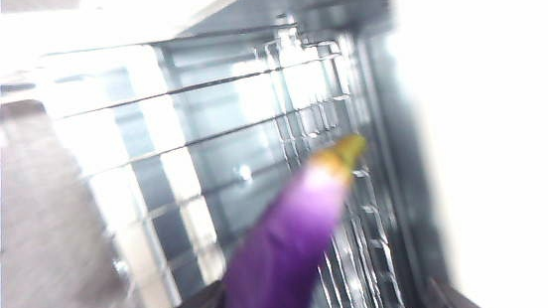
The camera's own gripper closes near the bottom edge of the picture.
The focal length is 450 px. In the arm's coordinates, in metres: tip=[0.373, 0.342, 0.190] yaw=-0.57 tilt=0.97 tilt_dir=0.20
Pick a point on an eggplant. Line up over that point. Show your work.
Eggplant: pixel (283, 278)
Spot straight below the gripper: (94, 291)
Gap right in the picture ~ 0.029 m
Gap up in the picture ~ 0.005 m
Picture right, in the arm's axes = (cos(yaw), sin(yaw)) = (cos(-0.57), sin(-0.57)) = (0.842, -0.540)
Picture up, in the arm's axes = (-sin(yaw), cos(yaw)) = (0.540, 0.842)
Move = gap right * picture right + gap up * picture up = 0.029 * (0.842, -0.540) + 0.005 * (0.540, 0.842) = (0.027, -0.011) m
Target = tip + move = (0.373, 0.342) + (0.027, -0.011) = (0.400, 0.331) m
Distance to move = sqrt(0.027**2 + (-0.011)**2) = 0.029 m
Lined up before the move (within 0.02 m)? 0.029 >= 0.02, so no
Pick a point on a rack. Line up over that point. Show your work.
Rack: pixel (377, 278)
Spot straight below the gripper: (94, 291)
Gap right in the picture ~ 0.176 m
Gap up in the picture ~ 0.012 m
Picture right, in the arm's axes = (cos(yaw), sin(yaw)) = (cos(-0.57), sin(-0.57)) = (0.842, -0.540)
Picture up, in the arm's axes = (-sin(yaw), cos(yaw)) = (0.540, 0.842)
Move = gap right * picture right + gap up * picture up = 0.176 * (0.842, -0.540) + 0.012 * (0.540, 0.842) = (0.155, -0.085) m
Target = tip + move = (0.373, 0.342) + (0.155, -0.085) = (0.528, 0.257) m
Distance to move = sqrt(0.155**2 + (-0.085)**2) = 0.177 m
Lined up before the move (within 0.02 m)? 0.177 >= 0.02, so no
